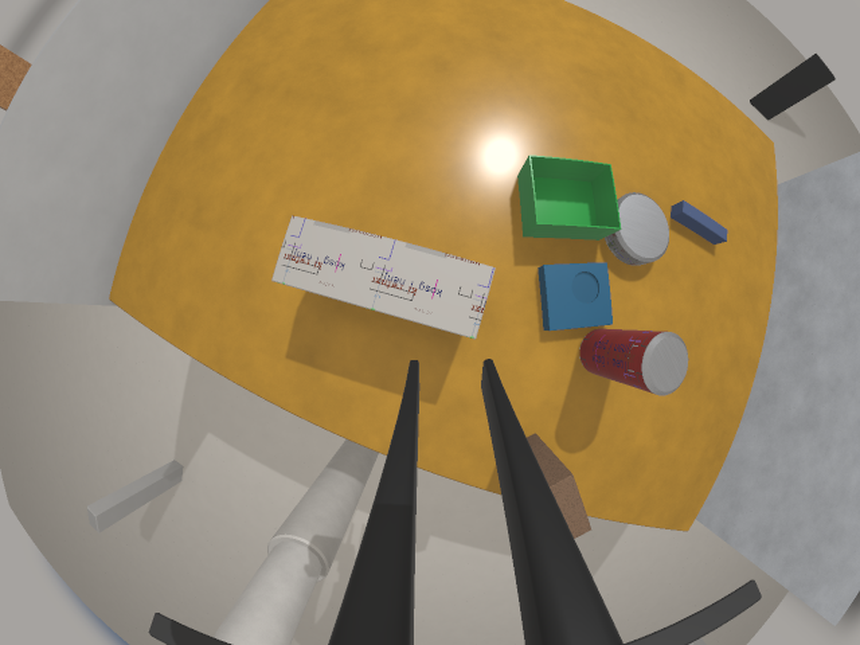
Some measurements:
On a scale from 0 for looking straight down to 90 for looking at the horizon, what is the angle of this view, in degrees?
1
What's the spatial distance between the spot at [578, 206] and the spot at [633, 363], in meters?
0.21
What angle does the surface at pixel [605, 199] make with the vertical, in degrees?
0
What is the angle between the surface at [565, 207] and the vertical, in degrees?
90
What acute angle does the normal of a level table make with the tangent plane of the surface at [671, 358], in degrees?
90
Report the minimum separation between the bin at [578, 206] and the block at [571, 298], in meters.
0.03
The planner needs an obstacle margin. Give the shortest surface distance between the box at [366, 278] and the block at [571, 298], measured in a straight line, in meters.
0.07
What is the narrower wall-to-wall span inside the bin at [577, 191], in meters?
0.07
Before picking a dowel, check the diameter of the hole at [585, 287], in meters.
0.03
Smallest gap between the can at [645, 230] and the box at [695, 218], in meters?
0.04
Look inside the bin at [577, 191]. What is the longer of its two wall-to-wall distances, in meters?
0.09
